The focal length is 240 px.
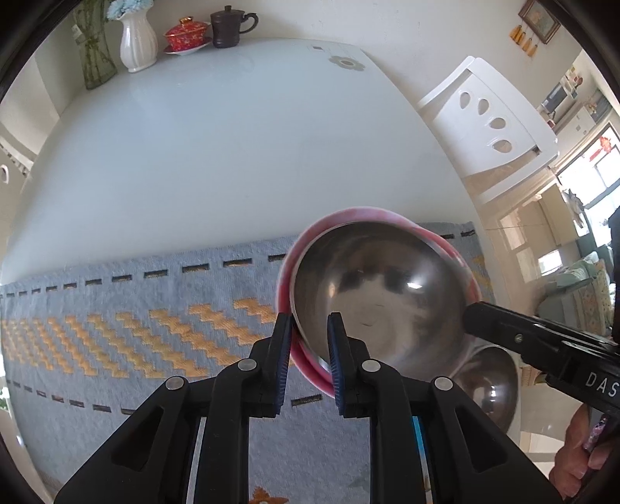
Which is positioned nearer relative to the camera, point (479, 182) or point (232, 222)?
point (232, 222)

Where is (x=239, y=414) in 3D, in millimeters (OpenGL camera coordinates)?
(-18, -42, -52)

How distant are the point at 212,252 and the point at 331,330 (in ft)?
0.436

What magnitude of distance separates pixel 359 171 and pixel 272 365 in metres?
0.234

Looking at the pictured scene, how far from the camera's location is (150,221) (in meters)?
0.193

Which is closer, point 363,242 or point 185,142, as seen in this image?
point 363,242

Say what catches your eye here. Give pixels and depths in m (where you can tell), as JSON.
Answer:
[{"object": "mat", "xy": [116, 310], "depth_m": 0.157}, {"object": "pink ceramic bowl", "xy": [285, 287], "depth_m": 0.130}, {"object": "white chair", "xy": [492, 120]}, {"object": "dark teapot", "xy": [230, 27]}, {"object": "red lidded cup", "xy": [188, 35]}, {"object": "vase", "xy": [138, 40]}]

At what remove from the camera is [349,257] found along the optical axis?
14.5cm

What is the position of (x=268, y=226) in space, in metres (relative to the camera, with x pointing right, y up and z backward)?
(-0.035, 0.027, -0.209)

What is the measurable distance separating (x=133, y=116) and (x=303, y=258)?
36.2 cm

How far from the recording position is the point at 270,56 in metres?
0.352

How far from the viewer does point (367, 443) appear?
0.503ft

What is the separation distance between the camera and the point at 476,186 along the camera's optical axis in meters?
0.436

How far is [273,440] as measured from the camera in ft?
0.477

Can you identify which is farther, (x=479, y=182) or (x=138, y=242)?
(x=479, y=182)

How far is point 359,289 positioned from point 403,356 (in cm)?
5.4

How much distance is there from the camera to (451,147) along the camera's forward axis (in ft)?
1.572

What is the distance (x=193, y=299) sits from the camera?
0.574ft
